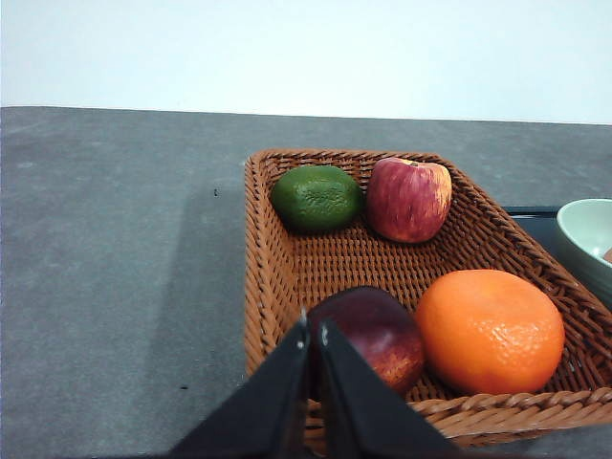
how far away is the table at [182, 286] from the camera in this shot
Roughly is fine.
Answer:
33 cm
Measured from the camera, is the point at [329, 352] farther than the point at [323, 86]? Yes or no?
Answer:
no
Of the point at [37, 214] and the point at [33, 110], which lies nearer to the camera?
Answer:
the point at [37, 214]
